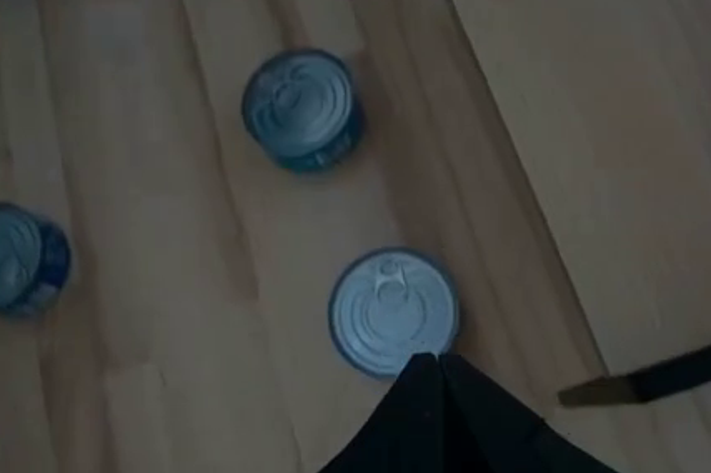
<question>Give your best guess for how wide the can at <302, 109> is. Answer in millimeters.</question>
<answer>81 mm.</answer>
